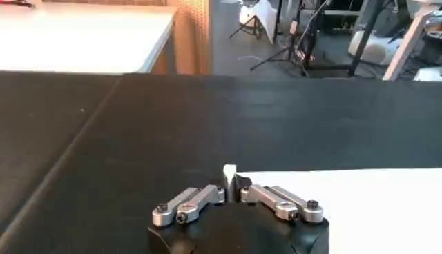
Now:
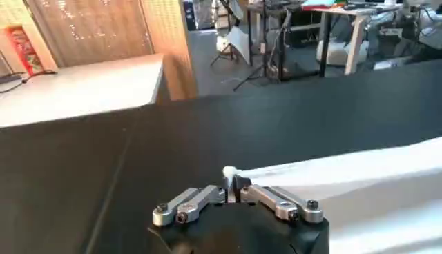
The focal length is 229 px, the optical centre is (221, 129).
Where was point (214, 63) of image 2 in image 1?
[234, 35]
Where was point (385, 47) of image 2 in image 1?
[431, 52]
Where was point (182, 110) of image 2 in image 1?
[185, 95]
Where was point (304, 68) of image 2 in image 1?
[332, 60]
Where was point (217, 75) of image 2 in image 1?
[235, 49]
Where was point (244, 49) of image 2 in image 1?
[270, 25]
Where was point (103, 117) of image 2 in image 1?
[64, 82]
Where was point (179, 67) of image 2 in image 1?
[195, 31]
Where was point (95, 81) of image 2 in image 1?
[79, 26]
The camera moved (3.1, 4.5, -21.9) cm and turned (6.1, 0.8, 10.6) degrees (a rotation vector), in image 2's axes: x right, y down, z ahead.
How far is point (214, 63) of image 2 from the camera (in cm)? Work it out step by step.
Match in image 1: (234, 35)
Lens distortion: small
With the camera's turn undone = (234, 35) rotated by (-6.1, -0.8, -10.6) degrees = (216, 62)
Shift in x = 216 − 214 = 2 px, too small to triangulate
Depth by eye ≈ 366.3 cm
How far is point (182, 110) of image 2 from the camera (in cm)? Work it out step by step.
Match in image 1: (185, 95)
Lens distortion: small
With the camera's turn undone = (185, 95) rotated by (-6.1, -0.8, -10.6) degrees = (179, 127)
Shift in y = 127 − 110 = 17 px
Pixels from centre = 127 − 129 = -2 px
Depth = (focal length × move down − pixels from centre × move ahead) / shift = (229 × 4.5 − (-2) × (-21.9)) / 17 = (1030.5 − 43.8) / 17 = 986.7 / 17 = 58.0 cm
